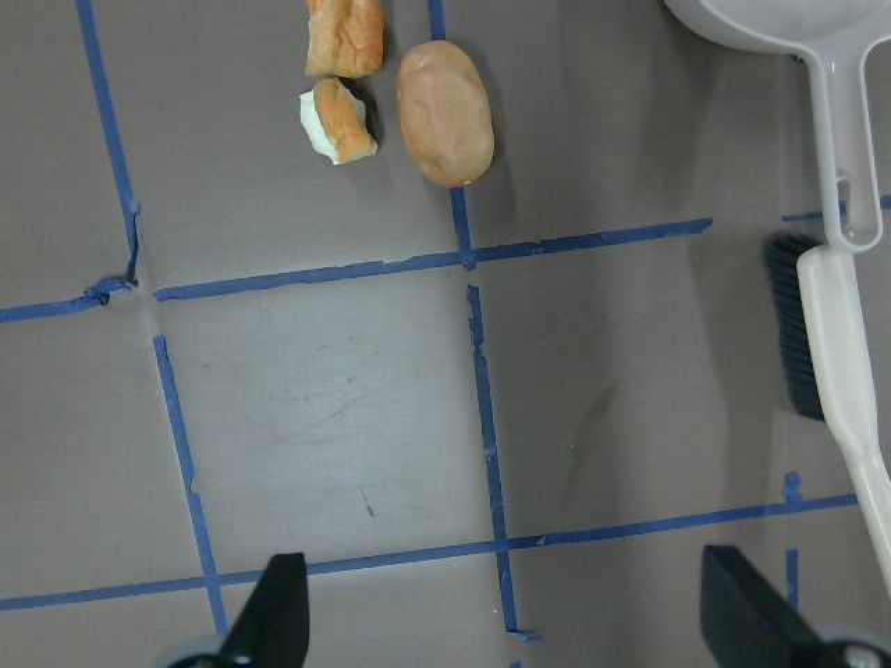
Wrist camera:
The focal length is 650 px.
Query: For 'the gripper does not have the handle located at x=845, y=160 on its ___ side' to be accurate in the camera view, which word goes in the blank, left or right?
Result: left
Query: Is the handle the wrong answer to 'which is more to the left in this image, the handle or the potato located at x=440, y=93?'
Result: yes
